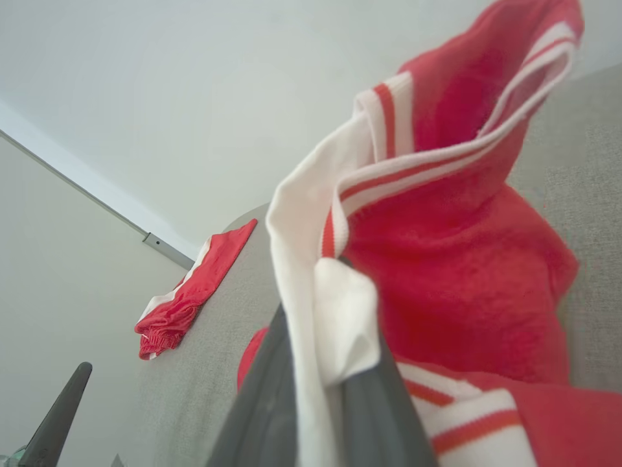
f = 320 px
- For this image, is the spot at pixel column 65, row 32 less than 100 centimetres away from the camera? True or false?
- True.
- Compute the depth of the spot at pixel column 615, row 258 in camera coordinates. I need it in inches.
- 6.7 inches from the camera.
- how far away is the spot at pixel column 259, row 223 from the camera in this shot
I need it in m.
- Around 0.579 metres.
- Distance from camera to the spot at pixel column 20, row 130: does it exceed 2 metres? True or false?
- False.
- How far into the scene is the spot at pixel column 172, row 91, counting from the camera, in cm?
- Approximately 70.2 centimetres.
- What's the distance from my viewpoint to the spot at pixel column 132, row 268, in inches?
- Around 45.7 inches.
